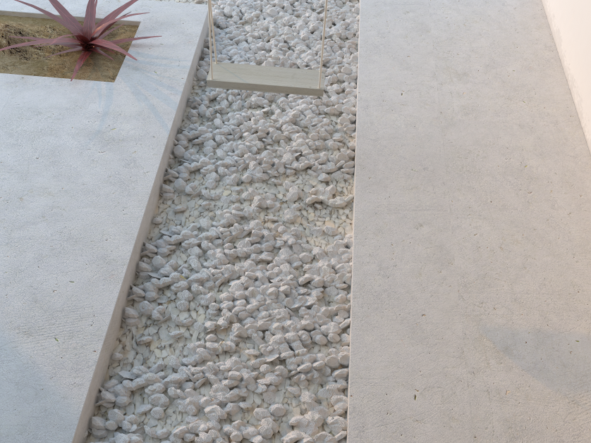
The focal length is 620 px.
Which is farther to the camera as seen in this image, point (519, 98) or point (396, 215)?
point (519, 98)

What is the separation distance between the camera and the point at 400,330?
220 cm

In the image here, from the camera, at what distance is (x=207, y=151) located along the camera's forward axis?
2881mm

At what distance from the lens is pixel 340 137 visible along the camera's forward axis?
2970 mm

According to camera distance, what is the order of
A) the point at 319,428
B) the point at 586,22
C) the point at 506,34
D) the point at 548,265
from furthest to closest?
1. the point at 506,34
2. the point at 586,22
3. the point at 548,265
4. the point at 319,428

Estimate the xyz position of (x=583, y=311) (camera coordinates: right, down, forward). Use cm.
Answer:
(107, 33, 229)

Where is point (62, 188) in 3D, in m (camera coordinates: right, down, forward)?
(-0.94, -0.13, 2.54)

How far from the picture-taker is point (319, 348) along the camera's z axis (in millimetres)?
2193

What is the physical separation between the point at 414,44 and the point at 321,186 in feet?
3.93

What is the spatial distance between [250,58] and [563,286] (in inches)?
76.8

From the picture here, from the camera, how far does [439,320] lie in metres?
2.24

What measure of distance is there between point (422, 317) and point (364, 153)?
0.91 m

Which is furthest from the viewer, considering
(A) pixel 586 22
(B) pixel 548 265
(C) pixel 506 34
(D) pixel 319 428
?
(C) pixel 506 34

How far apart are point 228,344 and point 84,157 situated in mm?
1089

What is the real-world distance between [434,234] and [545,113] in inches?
41.6

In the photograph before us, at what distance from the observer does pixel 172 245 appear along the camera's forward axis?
8.16 feet

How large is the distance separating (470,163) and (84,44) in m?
1.97

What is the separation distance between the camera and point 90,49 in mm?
3231

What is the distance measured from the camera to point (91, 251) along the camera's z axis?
2315 millimetres

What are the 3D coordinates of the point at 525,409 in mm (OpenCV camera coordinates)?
(761, 619, 2002)

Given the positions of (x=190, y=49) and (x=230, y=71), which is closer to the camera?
(x=230, y=71)

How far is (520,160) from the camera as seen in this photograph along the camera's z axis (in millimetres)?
2873

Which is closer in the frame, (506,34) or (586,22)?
(586,22)
